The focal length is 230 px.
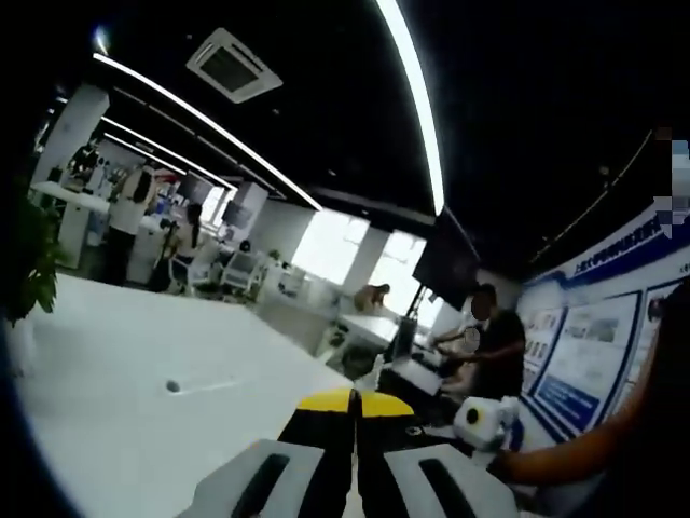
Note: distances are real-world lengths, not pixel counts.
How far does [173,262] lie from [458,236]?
2745 millimetres

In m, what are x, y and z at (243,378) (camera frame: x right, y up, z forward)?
(-0.344, -0.291, 0.587)

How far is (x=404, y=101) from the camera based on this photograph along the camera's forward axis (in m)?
1.77

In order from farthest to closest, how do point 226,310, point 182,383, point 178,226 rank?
point 178,226, point 226,310, point 182,383

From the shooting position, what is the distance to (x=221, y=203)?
211.10 inches

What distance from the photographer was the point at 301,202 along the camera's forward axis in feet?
19.55

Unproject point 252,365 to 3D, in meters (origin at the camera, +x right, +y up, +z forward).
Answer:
(-0.355, -0.284, 0.687)

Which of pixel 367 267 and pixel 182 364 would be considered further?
pixel 367 267

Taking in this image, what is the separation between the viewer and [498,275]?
3973 mm

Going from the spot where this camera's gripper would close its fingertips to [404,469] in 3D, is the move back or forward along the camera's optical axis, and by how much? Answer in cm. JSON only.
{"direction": "back", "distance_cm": 8.0}

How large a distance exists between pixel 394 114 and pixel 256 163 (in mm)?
3987

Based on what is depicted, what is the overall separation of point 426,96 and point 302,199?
517.4 centimetres

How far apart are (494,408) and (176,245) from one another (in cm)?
297.1

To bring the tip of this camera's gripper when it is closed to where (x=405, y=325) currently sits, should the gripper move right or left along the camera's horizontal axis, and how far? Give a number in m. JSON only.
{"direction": "right", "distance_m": 0.245}

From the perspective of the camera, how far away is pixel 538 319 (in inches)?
93.57

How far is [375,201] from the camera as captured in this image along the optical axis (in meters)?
4.37

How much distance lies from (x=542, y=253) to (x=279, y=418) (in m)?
4.27

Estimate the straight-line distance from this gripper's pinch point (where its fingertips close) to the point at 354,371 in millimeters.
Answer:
2489

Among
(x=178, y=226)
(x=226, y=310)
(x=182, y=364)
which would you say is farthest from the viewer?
(x=178, y=226)

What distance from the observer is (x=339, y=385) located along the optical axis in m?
0.84

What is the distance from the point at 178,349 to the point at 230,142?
5024 millimetres

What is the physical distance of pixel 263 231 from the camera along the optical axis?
6166 mm

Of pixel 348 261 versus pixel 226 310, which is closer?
pixel 226 310

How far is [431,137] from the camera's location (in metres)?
1.56

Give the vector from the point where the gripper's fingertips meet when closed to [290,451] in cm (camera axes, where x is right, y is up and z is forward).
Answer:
(-1.7, 0.1, -7.3)

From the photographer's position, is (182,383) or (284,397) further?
(284,397)

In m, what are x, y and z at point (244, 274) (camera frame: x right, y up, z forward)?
(-1.588, 0.102, 2.951)
